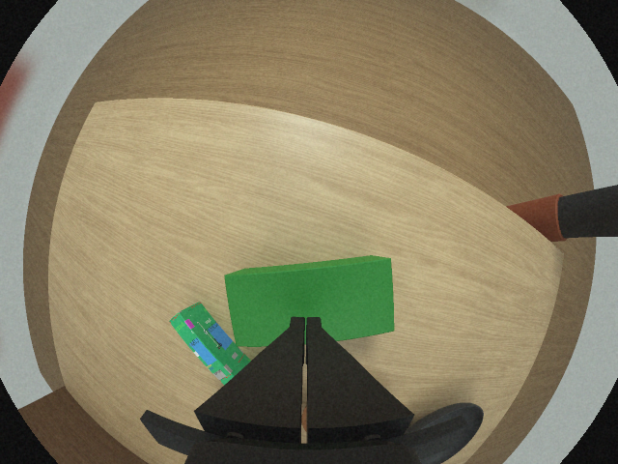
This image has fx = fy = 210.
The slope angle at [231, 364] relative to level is 89 deg.
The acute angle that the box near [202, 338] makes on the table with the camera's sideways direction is 50 deg.
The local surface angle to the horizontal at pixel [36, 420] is 90 deg.
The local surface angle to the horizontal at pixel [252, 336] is 0 deg.
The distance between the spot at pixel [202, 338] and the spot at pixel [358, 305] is 14 centimeters.
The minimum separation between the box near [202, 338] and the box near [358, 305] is 3 centimeters.
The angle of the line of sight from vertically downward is 4 deg.
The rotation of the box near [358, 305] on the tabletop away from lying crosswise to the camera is 6 deg.
